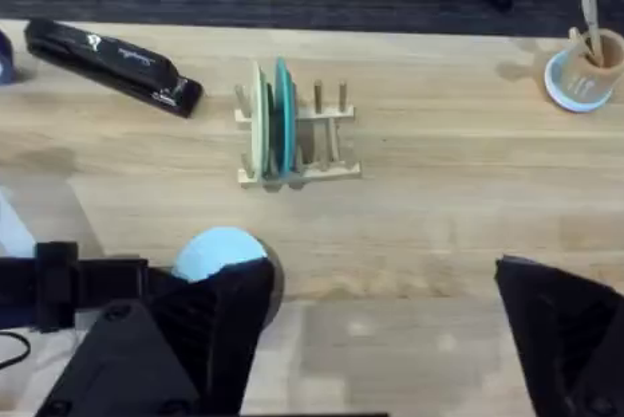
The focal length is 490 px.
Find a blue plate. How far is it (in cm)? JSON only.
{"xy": [216, 252], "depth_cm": 48.9}
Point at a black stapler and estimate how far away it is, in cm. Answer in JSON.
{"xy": [114, 61], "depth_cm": 47.7}
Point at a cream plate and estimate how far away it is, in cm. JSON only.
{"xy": [257, 118], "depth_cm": 42.8}
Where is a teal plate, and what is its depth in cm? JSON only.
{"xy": [284, 118], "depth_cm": 41.7}
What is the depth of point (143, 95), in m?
0.515
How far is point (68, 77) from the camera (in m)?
0.525
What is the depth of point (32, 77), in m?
0.521
